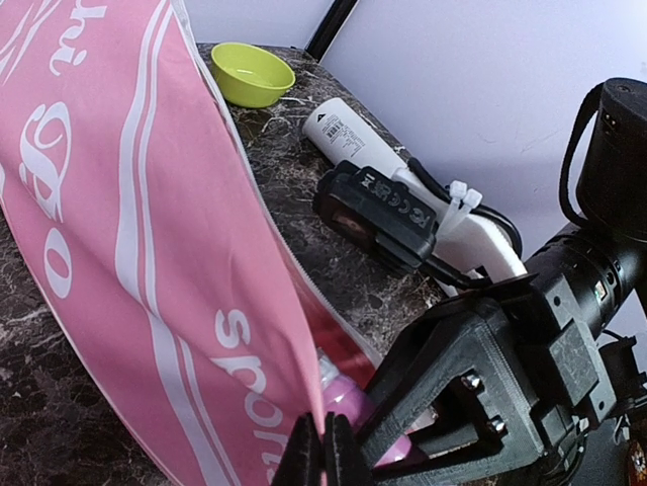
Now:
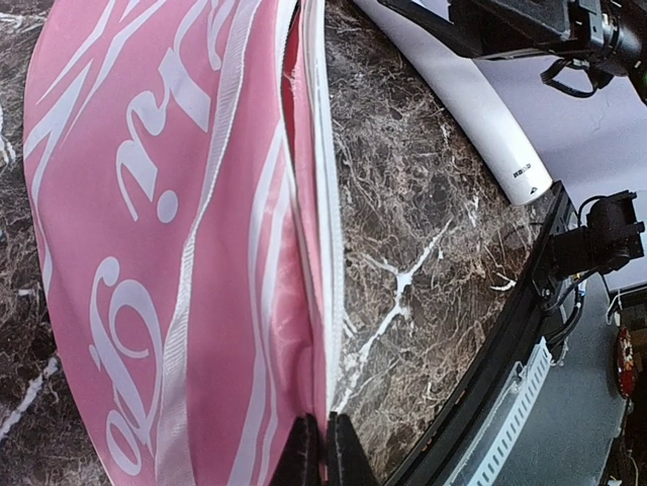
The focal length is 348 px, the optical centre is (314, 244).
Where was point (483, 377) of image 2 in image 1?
out of view
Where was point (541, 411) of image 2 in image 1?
out of view
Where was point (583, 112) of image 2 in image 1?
hidden
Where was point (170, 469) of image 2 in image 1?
out of view
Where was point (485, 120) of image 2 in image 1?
hidden
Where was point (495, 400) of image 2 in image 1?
out of view
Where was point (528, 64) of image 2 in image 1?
[516, 198]
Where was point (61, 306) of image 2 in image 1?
out of view
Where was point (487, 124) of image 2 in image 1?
hidden
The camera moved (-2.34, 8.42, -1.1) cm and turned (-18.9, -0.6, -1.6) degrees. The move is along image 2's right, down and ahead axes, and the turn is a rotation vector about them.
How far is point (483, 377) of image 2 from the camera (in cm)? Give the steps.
Same point in image 1: out of view, so can't triangulate
Depth: about 29.8 cm
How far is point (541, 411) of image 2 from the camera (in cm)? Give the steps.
Same point in image 1: out of view, so can't triangulate
Depth: about 33.2 cm
